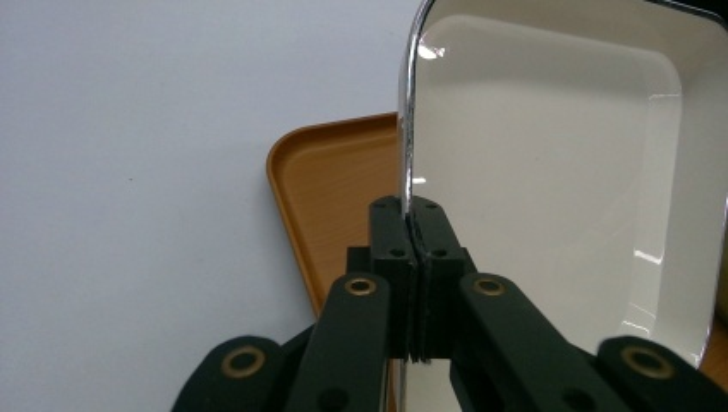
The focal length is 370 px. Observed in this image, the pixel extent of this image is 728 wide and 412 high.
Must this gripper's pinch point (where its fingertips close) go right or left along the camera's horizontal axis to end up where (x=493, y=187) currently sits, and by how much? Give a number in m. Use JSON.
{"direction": "right", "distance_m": 0.046}

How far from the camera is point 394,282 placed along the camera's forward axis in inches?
3.16

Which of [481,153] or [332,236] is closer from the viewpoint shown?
[481,153]

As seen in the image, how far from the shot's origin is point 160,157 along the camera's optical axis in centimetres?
21.8

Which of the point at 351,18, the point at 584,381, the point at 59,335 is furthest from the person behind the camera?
the point at 351,18

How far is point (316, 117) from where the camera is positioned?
25.8 centimetres

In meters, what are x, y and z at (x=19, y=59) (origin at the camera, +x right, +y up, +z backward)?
(-0.236, 0.100, -0.253)

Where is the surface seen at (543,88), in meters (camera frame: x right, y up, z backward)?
(0.082, 0.054, -0.171)

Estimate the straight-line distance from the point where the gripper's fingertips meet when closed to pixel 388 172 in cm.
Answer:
12.2

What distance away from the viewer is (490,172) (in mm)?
162

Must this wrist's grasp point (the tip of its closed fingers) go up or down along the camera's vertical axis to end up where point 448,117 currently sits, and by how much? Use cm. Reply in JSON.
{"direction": "up", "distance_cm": 4.5}

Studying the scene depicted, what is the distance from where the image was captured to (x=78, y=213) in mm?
188

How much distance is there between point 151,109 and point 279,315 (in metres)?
0.167

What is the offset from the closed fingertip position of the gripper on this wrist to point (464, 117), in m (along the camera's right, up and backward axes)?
(0.034, 0.046, -0.048)

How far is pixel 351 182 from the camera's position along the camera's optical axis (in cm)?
22.2

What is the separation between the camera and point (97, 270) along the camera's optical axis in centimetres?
17.1

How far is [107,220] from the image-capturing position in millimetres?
188

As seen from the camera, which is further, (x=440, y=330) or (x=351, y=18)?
(x=351, y=18)

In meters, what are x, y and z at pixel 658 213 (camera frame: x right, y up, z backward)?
(0.143, -0.004, -0.180)

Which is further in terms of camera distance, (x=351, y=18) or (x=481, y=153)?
(x=351, y=18)

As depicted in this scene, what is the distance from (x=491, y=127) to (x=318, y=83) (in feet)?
0.530

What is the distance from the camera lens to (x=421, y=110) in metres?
0.155

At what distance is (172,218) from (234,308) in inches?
2.45

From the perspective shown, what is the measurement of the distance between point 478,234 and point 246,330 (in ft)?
0.357

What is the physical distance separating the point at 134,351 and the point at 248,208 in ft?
0.275

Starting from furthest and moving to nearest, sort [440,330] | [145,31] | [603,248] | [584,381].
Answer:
[145,31], [603,248], [440,330], [584,381]

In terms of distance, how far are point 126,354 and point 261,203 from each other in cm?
9.3
